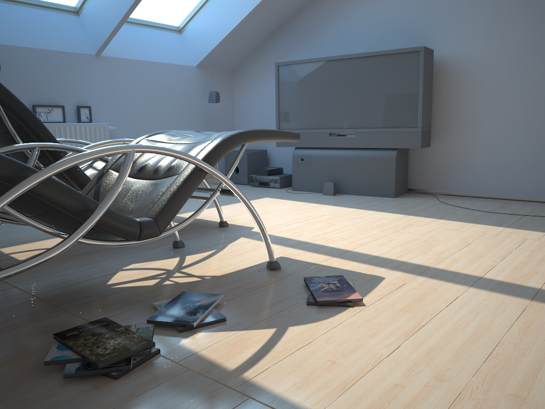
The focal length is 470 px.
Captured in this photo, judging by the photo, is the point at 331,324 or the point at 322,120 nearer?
the point at 331,324

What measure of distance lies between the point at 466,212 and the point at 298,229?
4.93 feet

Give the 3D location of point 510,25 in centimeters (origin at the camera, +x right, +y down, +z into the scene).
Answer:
(216, -163, 428)

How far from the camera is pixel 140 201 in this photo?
2.09m

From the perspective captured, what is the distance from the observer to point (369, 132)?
4.83m

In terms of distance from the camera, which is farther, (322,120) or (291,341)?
(322,120)

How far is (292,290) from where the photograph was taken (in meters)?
2.11

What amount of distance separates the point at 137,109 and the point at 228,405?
15.3 ft

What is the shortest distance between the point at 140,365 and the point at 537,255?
2189 millimetres

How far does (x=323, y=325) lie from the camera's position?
174 cm

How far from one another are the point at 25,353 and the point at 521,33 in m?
4.54

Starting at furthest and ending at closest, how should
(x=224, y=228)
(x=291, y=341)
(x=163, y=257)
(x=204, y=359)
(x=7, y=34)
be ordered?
(x=7, y=34)
(x=224, y=228)
(x=163, y=257)
(x=291, y=341)
(x=204, y=359)

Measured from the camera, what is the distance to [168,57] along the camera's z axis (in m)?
5.71

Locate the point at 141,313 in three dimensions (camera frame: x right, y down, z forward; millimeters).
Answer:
(-519, 434, 1875)

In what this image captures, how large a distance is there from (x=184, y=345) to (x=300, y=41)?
486cm

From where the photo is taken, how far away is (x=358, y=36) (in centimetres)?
525

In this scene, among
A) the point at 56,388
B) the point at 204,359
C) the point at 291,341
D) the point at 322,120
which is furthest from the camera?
the point at 322,120

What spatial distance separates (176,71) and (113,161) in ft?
11.9

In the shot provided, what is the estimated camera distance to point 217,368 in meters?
1.44

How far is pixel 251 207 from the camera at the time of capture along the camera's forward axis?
2246 millimetres

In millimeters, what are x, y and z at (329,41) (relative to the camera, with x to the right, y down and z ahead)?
(660, -1899, 5496)

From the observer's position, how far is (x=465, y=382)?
4.38 feet

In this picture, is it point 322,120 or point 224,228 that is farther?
point 322,120
